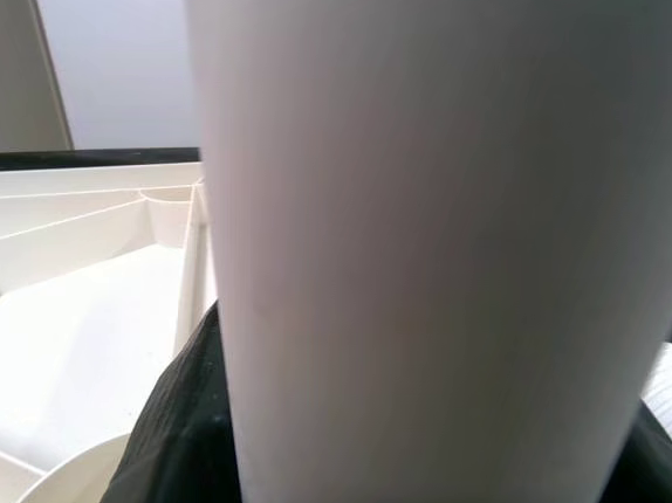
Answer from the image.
Where along the depth axis is the spot at (x=564, y=275), counting from the camera?
The spot at (x=564, y=275) appears at a camera distance of 5.2 centimetres.
The spot at (x=260, y=139): more than 9.5 centimetres from the lens or not?
no
Roughly how far is the spot at (x=487, y=7) from the spot at (x=441, y=291) in the actual scene?
In the real scene, the spot at (x=487, y=7) and the spot at (x=441, y=291) are separated by 2.8 centimetres, point to point.
Need depth of the spot at (x=487, y=7) from the camera.
Seen from the camera, the spot at (x=487, y=7) lies at a depth of 4.2 centimetres.
How far apart, point to point, are the spot at (x=564, y=275) and the spot at (x=568, y=336)?
Going straight from the spot at (x=564, y=275) to the spot at (x=568, y=336) covers 0.9 centimetres.
Distance of the spot at (x=511, y=309) relative to the spot at (x=308, y=293)?
The actual distance between the spot at (x=308, y=293) and the spot at (x=511, y=309) is close to 2.3 centimetres.
